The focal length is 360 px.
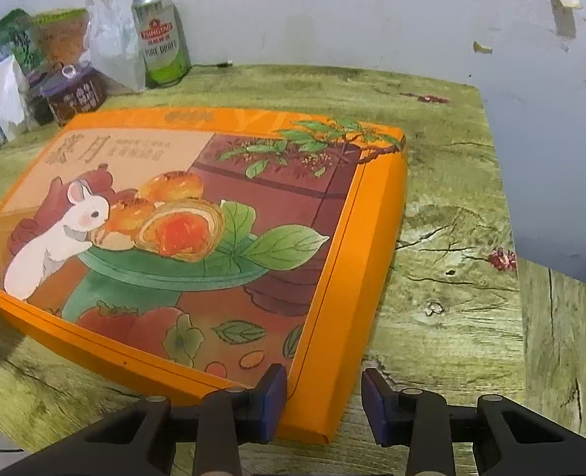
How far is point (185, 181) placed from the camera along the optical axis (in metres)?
0.271

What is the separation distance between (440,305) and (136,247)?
0.218 metres

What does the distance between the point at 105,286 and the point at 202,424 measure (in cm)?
17.3

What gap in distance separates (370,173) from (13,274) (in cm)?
29.1

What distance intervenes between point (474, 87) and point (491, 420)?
52.9 centimetres

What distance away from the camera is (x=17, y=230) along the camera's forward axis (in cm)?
26.4

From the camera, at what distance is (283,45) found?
510 mm

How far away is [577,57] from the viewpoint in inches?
14.08

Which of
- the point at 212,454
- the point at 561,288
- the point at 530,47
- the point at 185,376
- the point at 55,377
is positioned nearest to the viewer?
the point at 212,454

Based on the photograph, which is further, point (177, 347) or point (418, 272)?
point (418, 272)

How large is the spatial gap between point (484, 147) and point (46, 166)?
47.9 centimetres

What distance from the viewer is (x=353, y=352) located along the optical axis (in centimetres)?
18.3

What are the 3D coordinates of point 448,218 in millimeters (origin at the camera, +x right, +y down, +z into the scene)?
(136, -20, 300)

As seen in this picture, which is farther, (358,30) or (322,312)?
(358,30)

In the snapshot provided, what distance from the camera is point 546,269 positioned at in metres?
0.604

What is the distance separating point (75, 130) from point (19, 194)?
0.328 feet

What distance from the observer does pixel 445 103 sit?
0.433 m

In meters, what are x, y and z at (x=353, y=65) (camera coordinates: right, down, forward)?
(0.085, -0.265, 0.507)

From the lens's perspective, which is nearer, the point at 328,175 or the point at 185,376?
the point at 185,376

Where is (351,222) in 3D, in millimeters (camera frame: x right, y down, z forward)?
(36, -10, 222)

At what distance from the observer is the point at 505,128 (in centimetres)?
49.7

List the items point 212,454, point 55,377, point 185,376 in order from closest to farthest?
point 212,454 → point 185,376 → point 55,377

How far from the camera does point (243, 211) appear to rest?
0.788 feet
